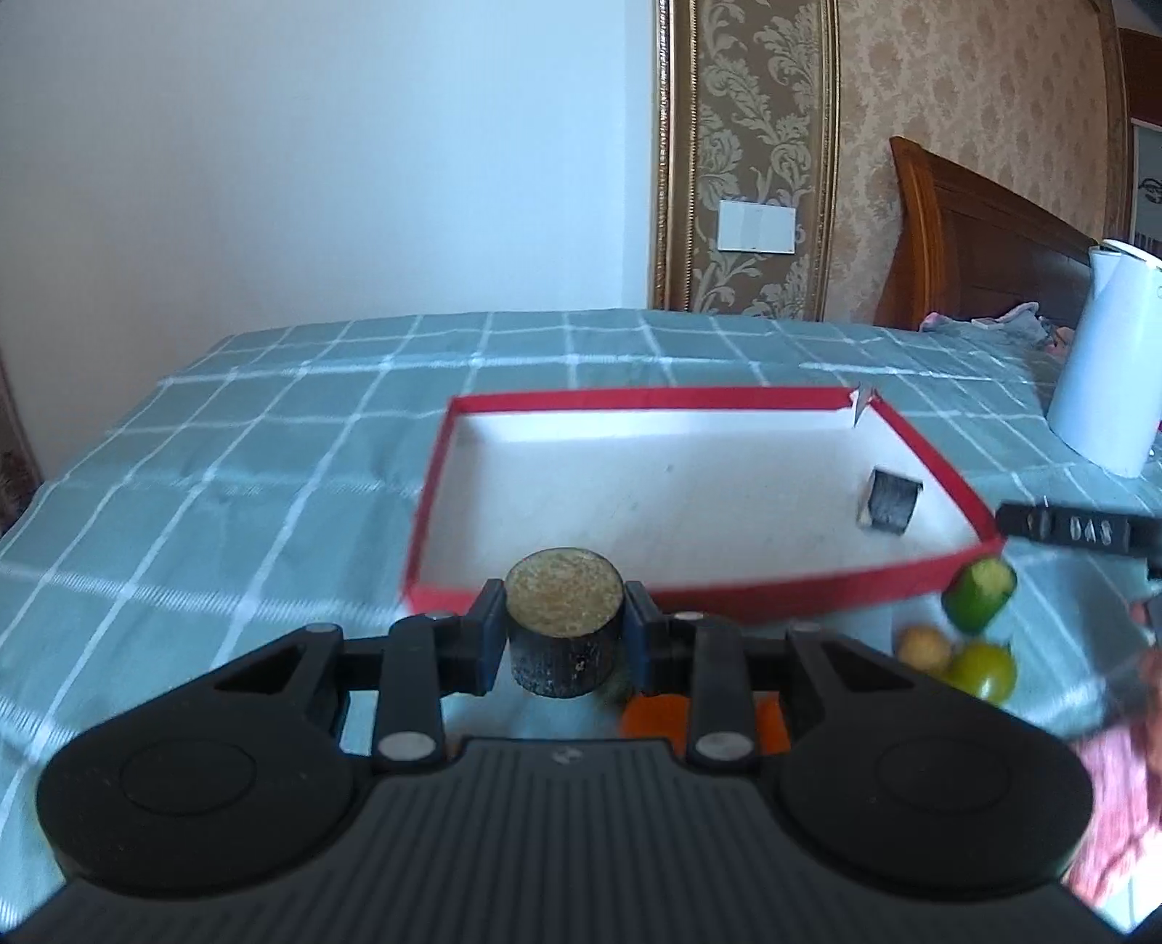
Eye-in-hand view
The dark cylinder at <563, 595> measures three centimetres across.
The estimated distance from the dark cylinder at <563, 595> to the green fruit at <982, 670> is nineteen centimetres.
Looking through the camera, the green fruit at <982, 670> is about sixteen centimetres away.
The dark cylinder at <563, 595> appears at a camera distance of thirteen centimetres.
